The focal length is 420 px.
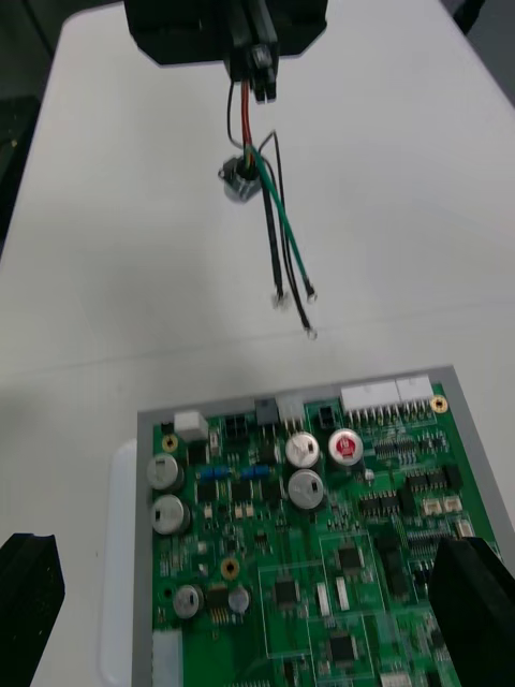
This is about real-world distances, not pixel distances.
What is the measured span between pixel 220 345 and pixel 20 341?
23.8 cm

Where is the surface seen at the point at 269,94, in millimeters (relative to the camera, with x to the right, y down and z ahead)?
(9, -119, 200)

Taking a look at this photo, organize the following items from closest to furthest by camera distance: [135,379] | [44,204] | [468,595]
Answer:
1. [468,595]
2. [135,379]
3. [44,204]

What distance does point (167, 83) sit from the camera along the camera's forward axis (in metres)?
0.728

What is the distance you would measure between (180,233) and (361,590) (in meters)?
0.449

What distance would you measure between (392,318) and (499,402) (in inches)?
4.98

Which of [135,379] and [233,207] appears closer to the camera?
[135,379]

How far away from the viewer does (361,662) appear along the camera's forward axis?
188 millimetres

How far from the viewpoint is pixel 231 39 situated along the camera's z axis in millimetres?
203

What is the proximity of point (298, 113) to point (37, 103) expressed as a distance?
1.758 m

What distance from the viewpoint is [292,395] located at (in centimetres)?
24.7

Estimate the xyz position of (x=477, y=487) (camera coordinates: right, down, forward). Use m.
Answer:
(0.116, 0.073, 0.214)

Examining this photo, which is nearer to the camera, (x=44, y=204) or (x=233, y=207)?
(x=233, y=207)

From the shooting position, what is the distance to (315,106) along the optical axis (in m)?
0.641

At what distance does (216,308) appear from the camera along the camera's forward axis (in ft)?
1.539

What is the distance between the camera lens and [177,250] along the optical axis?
523 mm

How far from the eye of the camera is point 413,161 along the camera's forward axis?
0.554m

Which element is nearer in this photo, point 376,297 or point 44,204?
point 376,297

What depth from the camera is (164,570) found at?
0.216 meters

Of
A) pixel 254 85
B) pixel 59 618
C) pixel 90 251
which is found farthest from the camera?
pixel 90 251

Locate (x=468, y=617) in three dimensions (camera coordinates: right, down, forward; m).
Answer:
(0.043, 0.055, 0.084)

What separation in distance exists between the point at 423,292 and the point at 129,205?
0.399 metres

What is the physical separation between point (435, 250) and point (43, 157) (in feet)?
1.995
